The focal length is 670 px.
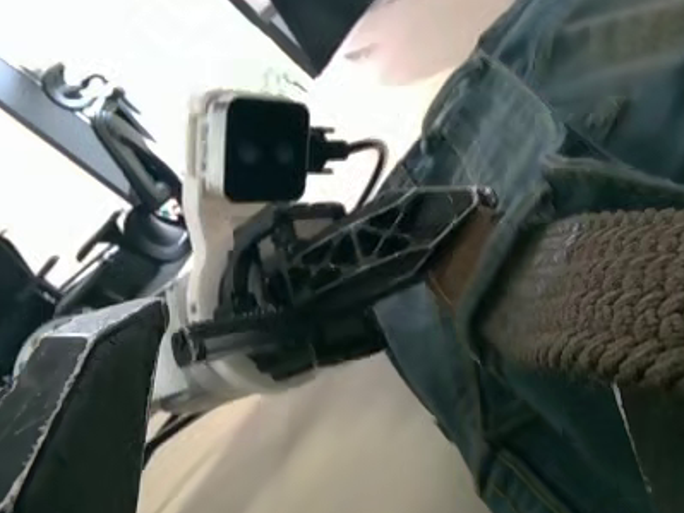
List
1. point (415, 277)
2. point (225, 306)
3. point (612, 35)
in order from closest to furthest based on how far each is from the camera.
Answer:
point (415, 277), point (225, 306), point (612, 35)

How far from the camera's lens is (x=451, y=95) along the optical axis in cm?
43.5

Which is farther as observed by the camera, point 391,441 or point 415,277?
point 391,441

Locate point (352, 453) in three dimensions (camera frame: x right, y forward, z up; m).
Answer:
(0.005, 0.295, -0.086)

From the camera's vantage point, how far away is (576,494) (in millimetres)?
195

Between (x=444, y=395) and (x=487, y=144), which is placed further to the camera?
(x=487, y=144)

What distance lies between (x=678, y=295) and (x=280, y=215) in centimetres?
17.9

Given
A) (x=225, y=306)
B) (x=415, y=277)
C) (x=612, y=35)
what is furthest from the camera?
(x=612, y=35)

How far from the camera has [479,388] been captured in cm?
24.1

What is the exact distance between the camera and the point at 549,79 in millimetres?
354

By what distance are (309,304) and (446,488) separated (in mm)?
82

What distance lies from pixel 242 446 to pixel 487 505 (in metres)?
0.195

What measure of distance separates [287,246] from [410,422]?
97mm

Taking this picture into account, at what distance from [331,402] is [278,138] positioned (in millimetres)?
142

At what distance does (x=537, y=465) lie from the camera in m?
0.210

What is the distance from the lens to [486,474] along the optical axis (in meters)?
0.223

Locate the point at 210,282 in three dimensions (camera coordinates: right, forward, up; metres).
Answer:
(-0.049, 0.253, -0.010)

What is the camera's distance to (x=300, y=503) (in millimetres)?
300

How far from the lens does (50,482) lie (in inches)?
2.46

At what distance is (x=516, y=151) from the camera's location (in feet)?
1.092

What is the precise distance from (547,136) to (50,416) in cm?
28.9

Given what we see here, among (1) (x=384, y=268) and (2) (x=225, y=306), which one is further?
(2) (x=225, y=306)

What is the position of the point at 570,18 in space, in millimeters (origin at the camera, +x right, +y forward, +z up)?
(130, 380, 136)
